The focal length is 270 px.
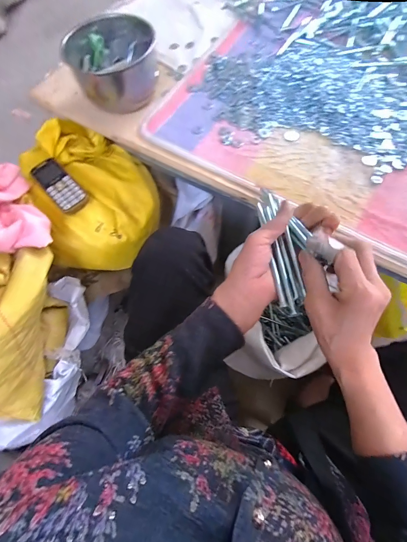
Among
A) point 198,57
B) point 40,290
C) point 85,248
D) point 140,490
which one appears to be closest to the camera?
point 140,490

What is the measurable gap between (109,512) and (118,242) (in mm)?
440

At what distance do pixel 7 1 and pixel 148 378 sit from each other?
2.441m

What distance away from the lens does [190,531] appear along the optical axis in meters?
0.196

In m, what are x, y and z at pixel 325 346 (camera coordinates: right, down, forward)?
(0.125, 0.077, 0.277)

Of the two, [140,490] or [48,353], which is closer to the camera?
[140,490]

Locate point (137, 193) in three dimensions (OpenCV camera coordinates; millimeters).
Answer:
(-140, -165, 579)

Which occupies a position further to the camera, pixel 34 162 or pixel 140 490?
pixel 34 162

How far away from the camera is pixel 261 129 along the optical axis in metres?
0.503

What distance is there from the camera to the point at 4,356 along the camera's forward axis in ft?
1.410

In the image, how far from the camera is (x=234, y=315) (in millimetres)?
321

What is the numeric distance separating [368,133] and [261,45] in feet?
1.065

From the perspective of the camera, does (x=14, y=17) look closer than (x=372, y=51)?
No

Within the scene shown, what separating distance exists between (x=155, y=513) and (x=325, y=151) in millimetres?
537

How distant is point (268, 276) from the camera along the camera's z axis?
32.4 centimetres

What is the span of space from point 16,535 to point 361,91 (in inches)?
27.31

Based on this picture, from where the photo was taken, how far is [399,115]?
476 millimetres

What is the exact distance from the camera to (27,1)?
171.8 cm

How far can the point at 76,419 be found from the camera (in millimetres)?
272

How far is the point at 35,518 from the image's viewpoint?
0.156 meters

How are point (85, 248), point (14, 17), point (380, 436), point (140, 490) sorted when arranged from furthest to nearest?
1. point (14, 17)
2. point (85, 248)
3. point (380, 436)
4. point (140, 490)

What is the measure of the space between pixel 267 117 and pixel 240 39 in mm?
251

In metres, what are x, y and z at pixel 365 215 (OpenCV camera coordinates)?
(0.253, -0.087, 0.423)
